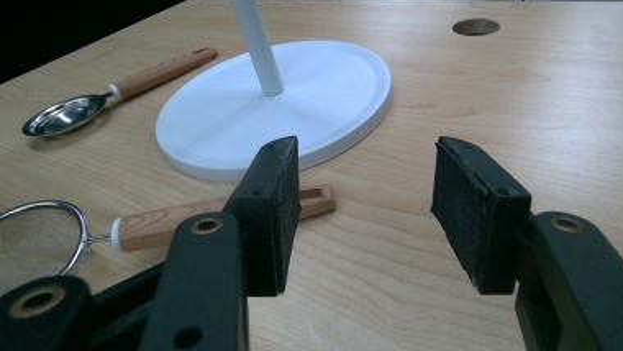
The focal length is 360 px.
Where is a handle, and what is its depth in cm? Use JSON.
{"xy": [159, 74], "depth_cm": 38.5}
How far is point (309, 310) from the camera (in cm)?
16.9
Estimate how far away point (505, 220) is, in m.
0.075
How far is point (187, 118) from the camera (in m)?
0.307
